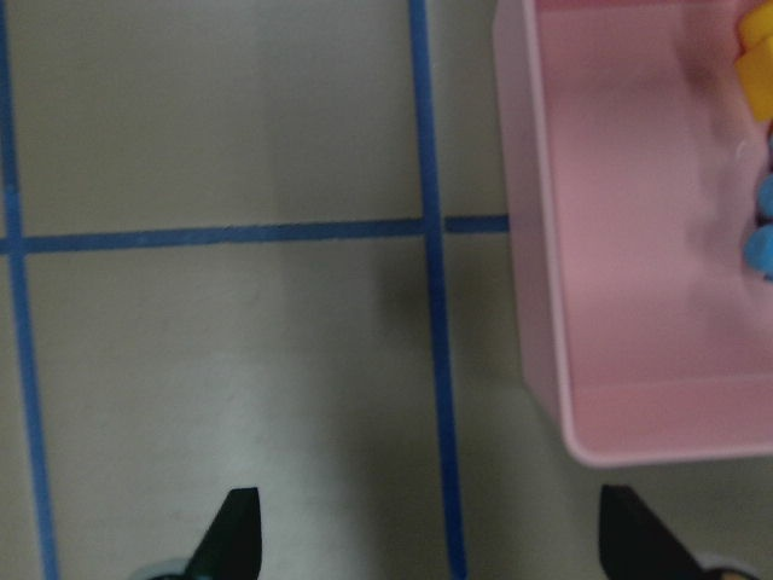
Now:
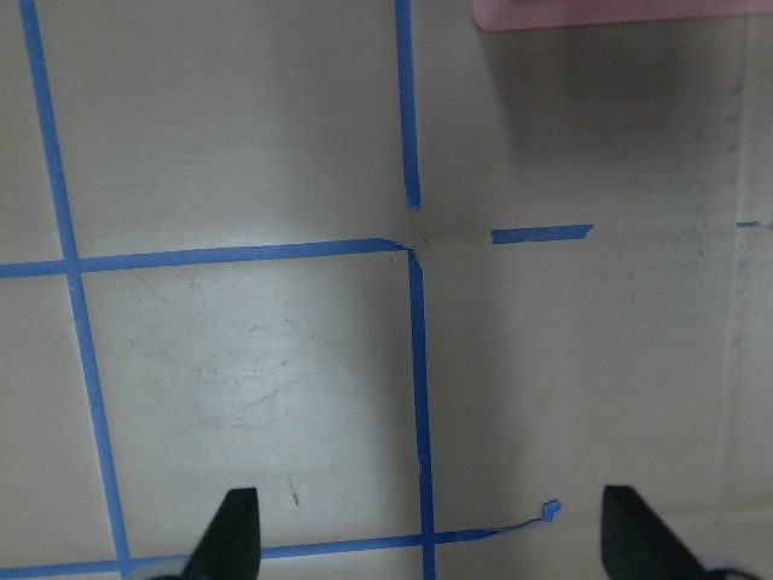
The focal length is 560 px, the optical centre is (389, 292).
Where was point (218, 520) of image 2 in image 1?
on the gripper
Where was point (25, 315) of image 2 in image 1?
out of view
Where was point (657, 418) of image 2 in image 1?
out of view
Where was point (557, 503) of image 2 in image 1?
out of view
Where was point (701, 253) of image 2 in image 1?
out of view
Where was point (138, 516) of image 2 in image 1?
out of view
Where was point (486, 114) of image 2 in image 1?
[536, 474]
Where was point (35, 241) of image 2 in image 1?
out of view
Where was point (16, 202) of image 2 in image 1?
out of view
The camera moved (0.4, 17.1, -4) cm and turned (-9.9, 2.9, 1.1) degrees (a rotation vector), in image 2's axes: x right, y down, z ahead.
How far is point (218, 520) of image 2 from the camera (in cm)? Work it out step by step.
Match in image 1: it moves with the camera, so can't triangulate
Depth ≈ 12.6 cm
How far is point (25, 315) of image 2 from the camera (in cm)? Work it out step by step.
Match in image 1: out of view, so can't triangulate
Depth ≈ 40.2 cm
